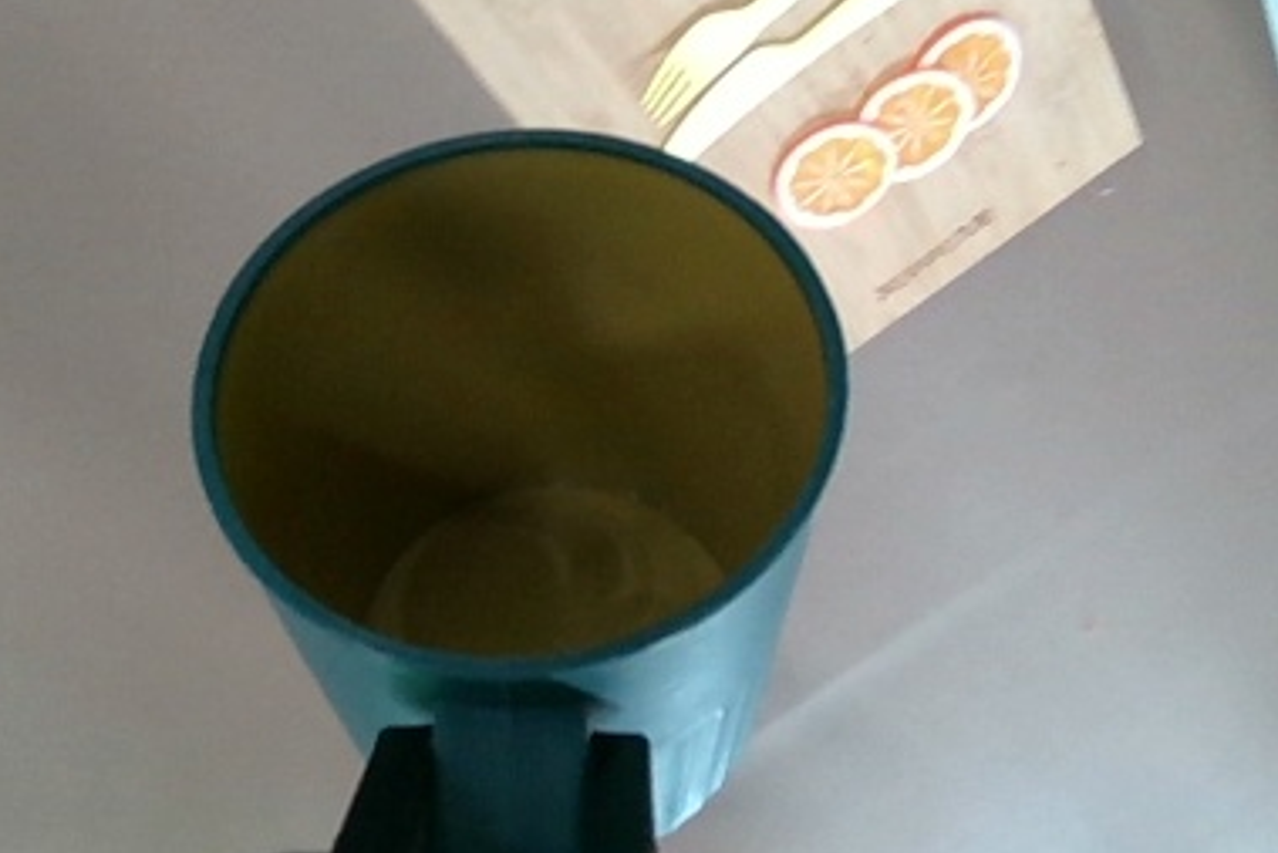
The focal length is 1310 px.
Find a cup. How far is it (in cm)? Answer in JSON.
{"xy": [524, 382], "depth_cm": 22.3}
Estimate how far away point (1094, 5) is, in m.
0.62
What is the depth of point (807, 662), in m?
0.87
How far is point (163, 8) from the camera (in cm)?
48.0
